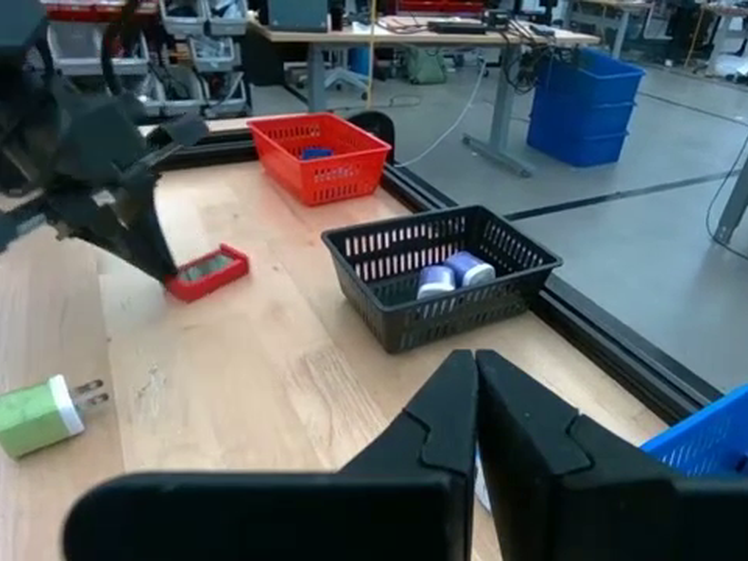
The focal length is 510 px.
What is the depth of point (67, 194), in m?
0.337
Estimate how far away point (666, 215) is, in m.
2.434
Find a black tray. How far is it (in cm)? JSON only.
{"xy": [384, 250], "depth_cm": 42.0}
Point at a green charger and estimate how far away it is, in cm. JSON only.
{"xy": [35, 413], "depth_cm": 25.9}
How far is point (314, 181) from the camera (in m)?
0.518
